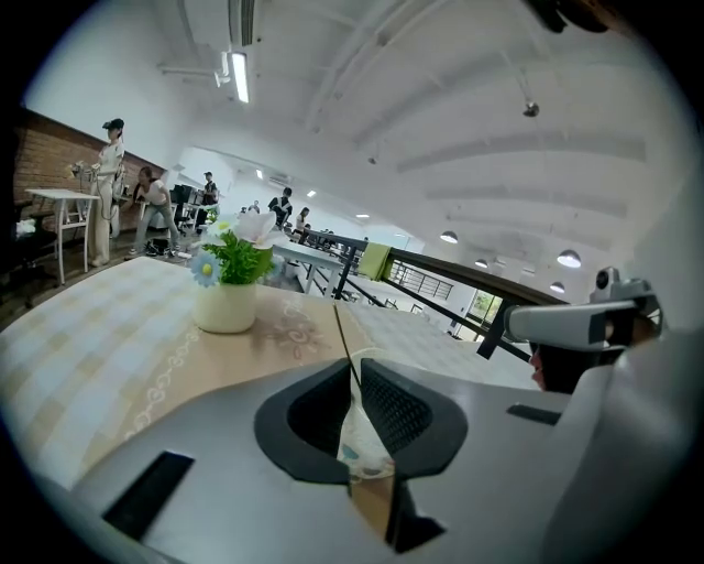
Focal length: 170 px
Q1. Point (276, 147) and point (340, 303): distance (mm)?
A1. Just about 4281 mm.

Q2. Point (374, 267) and point (485, 282): distance (mm)?
A2. Just about 727 mm.

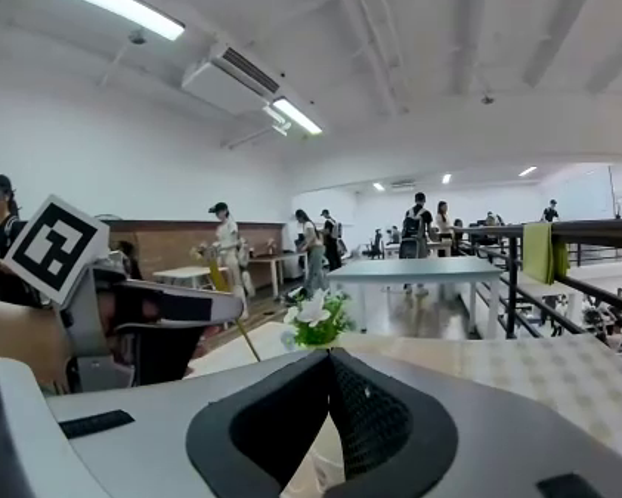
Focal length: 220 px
Q3. Point (287, 64) and point (183, 251): distance (mm)?
A3. Just about 3002 mm.

Q4. Point (175, 166) and point (423, 169): distance (mm)?
A4. Just about 4161 mm.

